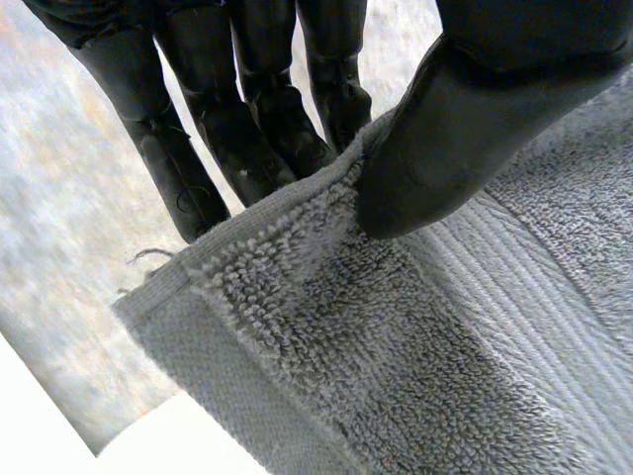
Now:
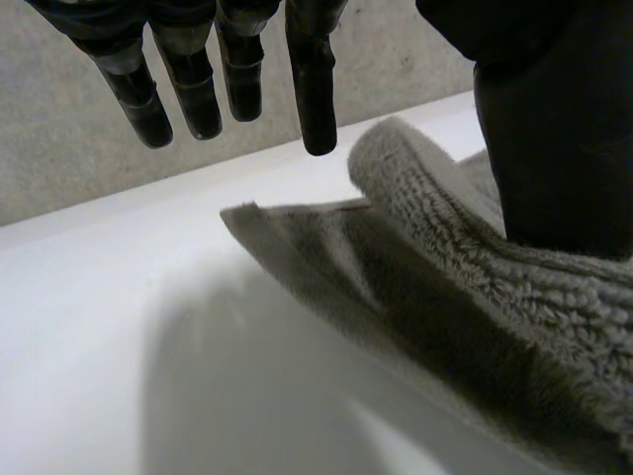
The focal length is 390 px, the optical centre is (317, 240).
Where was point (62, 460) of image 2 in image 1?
out of view
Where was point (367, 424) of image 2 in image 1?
out of view
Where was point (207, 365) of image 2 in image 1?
out of view
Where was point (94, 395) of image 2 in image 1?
out of view
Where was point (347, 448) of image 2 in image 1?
out of view
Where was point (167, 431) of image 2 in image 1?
out of view
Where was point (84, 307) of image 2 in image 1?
out of view
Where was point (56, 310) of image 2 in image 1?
out of view
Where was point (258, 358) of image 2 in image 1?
out of view
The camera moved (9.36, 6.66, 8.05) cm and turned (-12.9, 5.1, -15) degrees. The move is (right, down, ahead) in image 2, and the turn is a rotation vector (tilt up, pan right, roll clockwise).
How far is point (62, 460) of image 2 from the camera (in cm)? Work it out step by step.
Same point in image 1: out of view, so can't triangulate
Depth: about 20.1 cm
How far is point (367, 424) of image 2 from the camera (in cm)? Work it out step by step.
Same point in image 1: out of view, so can't triangulate
Depth: about 20.3 cm
